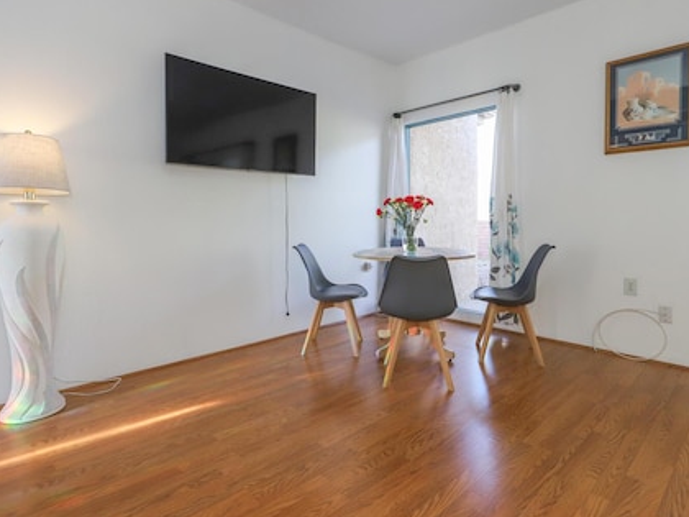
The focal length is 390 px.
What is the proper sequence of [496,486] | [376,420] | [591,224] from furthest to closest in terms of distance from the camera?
1. [591,224]
2. [376,420]
3. [496,486]

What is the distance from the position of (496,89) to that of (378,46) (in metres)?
1.23

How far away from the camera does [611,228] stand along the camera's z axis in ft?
9.40

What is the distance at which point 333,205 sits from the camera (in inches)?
148

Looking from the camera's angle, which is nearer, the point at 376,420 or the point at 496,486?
the point at 496,486

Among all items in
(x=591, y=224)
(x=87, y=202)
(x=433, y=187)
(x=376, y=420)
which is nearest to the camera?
(x=376, y=420)

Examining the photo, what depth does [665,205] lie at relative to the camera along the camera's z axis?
261cm

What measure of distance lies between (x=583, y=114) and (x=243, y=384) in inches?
124

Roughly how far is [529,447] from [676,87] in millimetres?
2525

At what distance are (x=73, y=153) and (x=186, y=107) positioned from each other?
743 mm

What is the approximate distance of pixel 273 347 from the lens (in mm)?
3270

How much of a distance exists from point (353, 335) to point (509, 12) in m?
2.90

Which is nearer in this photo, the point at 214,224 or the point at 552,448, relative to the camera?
the point at 552,448

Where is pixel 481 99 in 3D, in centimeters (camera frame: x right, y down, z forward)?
(127, -149, 349)

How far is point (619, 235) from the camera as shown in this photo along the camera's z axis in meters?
2.83

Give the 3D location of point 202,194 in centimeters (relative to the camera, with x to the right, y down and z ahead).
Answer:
(-105, -49, 292)

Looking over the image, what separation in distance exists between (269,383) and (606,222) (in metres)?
2.68

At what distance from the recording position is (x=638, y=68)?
261 cm

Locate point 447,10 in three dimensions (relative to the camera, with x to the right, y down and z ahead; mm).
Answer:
(834, -2018, 3003)

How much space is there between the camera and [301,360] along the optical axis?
2955 mm

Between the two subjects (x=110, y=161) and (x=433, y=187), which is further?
(x=433, y=187)

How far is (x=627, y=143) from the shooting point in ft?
8.90

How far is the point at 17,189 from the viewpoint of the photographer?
2042mm
